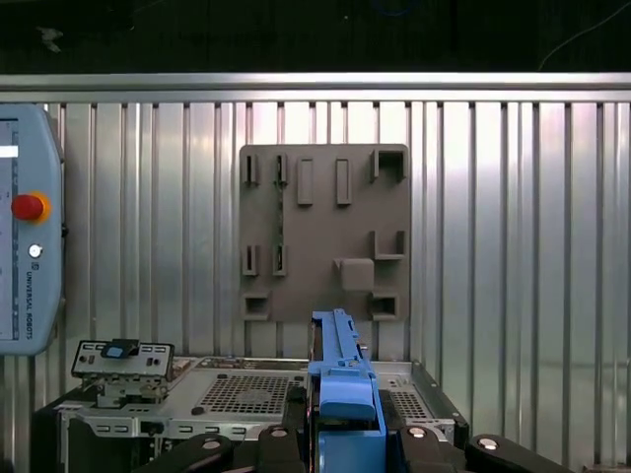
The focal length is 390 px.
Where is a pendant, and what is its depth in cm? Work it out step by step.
Position in the image: (30, 227)
Edge pixels: (31, 104), (31, 355)
Size in pixels = 355 - 104 = 251 px
Physical size ≈ 29.2 cm
Depth = focal length * physical size / size in pixels = 390 * 29.2 / 251 = 45.4 cm
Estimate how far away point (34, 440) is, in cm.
31.8
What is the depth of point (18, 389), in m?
0.49
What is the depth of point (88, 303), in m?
0.49
